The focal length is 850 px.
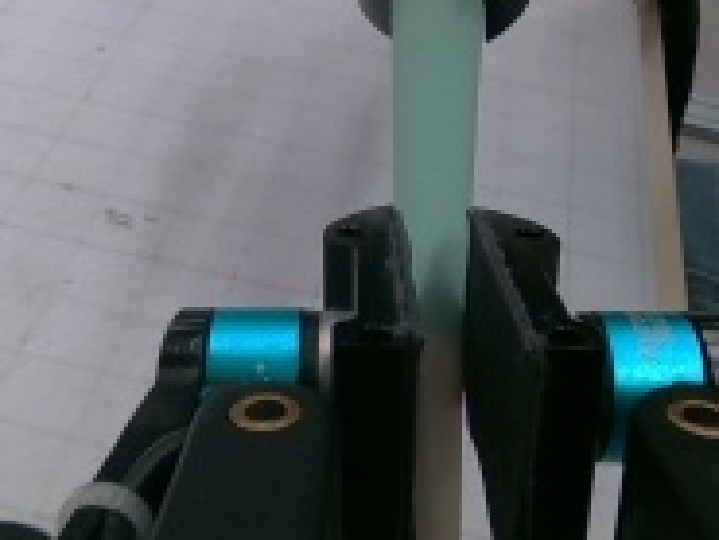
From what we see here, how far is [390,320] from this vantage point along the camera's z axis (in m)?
0.078

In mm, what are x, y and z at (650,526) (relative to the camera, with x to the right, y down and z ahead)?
(23, 20, 67)

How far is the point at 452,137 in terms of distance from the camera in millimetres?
109

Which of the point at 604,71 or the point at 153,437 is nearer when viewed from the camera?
the point at 153,437

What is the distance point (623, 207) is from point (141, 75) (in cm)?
17.1

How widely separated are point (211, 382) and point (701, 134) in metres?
1.401

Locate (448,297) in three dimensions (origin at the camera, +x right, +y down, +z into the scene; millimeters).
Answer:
(10, 3, 99)

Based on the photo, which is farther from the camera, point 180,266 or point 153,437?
point 180,266

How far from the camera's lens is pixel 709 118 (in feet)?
4.503

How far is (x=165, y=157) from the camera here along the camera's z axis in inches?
10.61

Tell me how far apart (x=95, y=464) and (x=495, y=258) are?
0.474 feet

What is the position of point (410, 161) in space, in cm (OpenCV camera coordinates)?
(0.6, -1.4, 10.6)

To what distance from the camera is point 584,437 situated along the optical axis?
0.075 m

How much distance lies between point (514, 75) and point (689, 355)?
259 mm

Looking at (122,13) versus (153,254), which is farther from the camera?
(122,13)

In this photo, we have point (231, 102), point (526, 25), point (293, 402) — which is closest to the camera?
point (293, 402)

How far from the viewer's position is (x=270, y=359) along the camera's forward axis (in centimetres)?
7.4

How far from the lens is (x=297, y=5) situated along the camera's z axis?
332mm

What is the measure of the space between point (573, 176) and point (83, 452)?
178mm

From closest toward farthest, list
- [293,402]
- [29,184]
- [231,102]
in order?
[293,402]
[29,184]
[231,102]

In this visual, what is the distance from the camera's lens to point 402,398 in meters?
0.074

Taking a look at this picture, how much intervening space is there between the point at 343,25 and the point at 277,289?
133mm

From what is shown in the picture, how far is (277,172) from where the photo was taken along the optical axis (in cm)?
27.1
